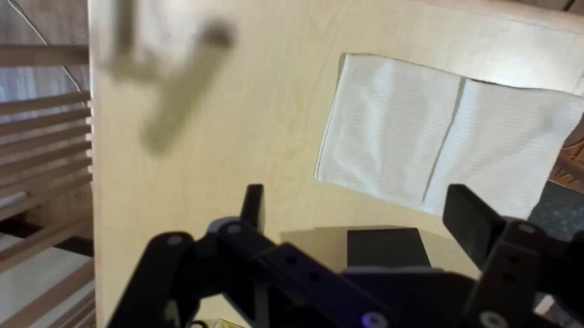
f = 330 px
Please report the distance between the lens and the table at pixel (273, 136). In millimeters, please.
Somewhere near 561 millimeters.
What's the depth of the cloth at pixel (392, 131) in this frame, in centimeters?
That's 51.1 centimeters.
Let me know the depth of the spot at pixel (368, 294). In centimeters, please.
Approximately 7.6 centimeters.
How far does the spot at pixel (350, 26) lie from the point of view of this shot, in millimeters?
Somewhere near 480 millimeters.
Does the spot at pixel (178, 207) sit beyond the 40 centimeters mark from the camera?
Yes
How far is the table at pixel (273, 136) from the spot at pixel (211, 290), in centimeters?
roughly 45.4 centimeters
